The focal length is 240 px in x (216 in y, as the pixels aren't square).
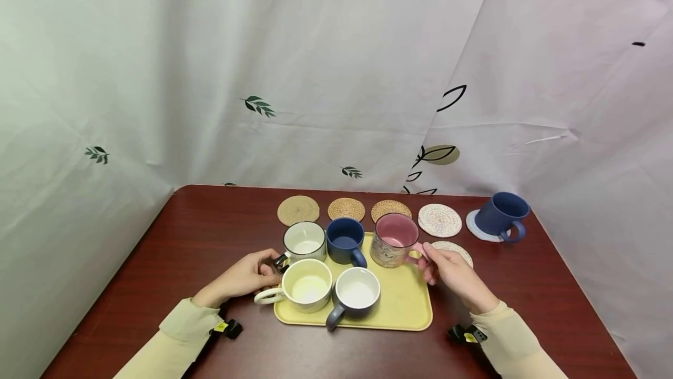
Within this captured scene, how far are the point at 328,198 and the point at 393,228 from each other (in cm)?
25.3

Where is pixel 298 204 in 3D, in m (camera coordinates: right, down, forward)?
(-0.114, 0.044, 0.646)

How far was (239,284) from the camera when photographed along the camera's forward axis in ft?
1.458

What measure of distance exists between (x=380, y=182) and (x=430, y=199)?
157 millimetres

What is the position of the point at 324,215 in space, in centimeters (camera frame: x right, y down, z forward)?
(-4.7, 7.3, 63.7)

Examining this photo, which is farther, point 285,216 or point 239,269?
point 285,216

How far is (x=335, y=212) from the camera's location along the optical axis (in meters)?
0.641

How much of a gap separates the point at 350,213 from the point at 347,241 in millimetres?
95

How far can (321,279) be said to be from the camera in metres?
0.512

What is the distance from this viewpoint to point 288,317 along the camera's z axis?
461 millimetres

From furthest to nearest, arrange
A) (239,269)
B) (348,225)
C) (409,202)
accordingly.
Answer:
(409,202)
(348,225)
(239,269)

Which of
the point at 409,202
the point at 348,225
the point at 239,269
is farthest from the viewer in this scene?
the point at 409,202

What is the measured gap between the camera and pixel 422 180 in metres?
0.654

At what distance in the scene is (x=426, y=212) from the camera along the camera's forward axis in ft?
2.114

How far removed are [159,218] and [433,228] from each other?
69.9 centimetres

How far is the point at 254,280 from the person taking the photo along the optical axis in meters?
0.456

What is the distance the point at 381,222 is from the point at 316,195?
27.0 centimetres

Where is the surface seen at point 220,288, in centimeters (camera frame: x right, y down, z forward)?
(-21.5, 19.3, 42.8)

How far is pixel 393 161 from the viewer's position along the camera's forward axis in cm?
60.0

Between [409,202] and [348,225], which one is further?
[409,202]

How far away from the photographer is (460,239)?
1.946 ft

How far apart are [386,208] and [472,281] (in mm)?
299
